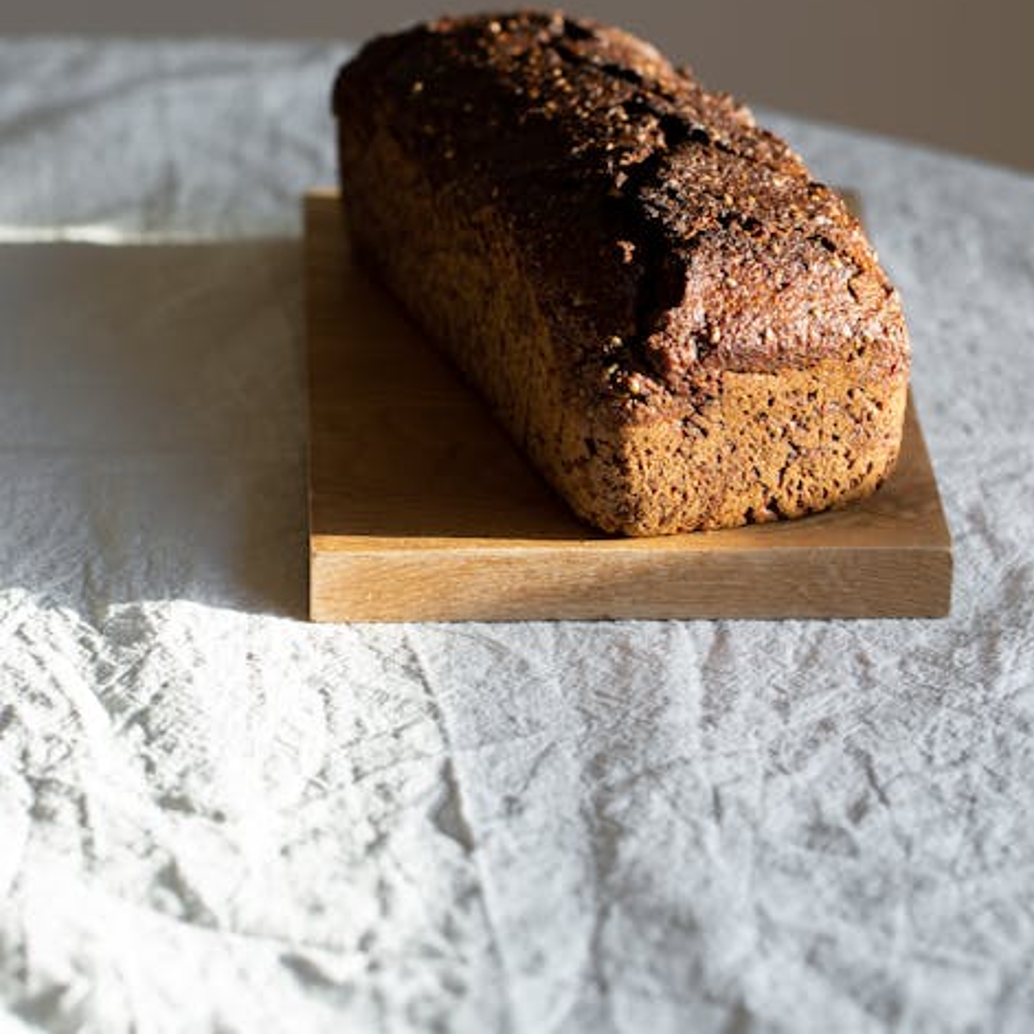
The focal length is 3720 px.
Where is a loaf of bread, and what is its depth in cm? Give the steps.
Position in the image: (624, 271)
Edge pixels: (365, 47), (874, 486)
Apparent size = sqrt((874 - 365)^2 + (486 - 47)^2) = 672 px
Physical size: about 21.3 cm
Distance from the camera = focal length * physical size / apparent size = 3720 * 21.3 / 672 = 117.9 cm
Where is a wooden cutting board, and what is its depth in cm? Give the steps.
Position in the image: (512, 530)
Edge pixels: (310, 433), (942, 613)
Apparent size = sqrt((942 - 310)^2 + (613 - 433)^2) = 657 px
Physical size: about 20.5 cm
Distance from the camera = focal length * physical size / apparent size = 3720 * 20.5 / 657 = 116.1 cm
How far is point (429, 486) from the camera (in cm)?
118.5
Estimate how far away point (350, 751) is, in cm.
108.3
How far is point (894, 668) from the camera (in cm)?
113.1
